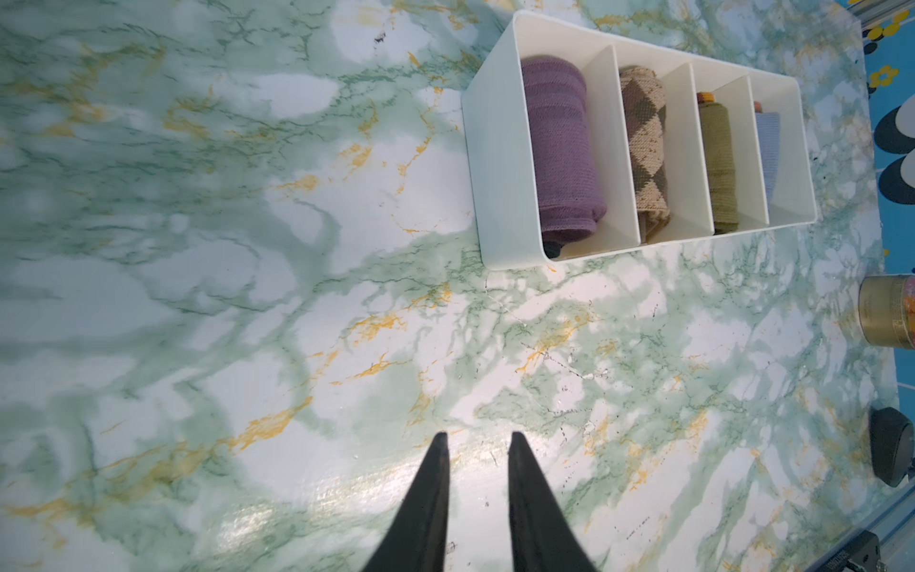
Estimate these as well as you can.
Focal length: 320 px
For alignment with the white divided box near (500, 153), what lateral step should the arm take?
Right 1.7 cm.

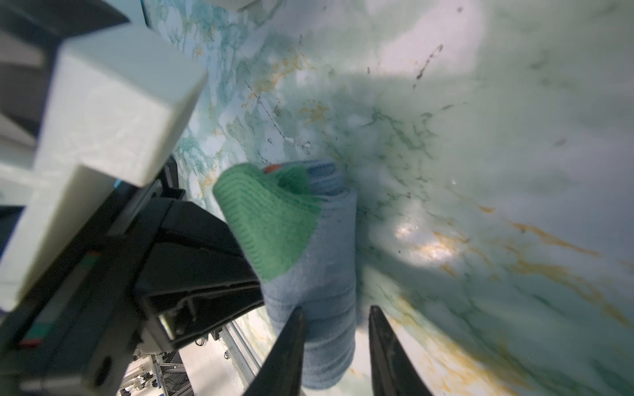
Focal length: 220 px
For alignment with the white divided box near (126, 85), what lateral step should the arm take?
Left 4.4 cm.

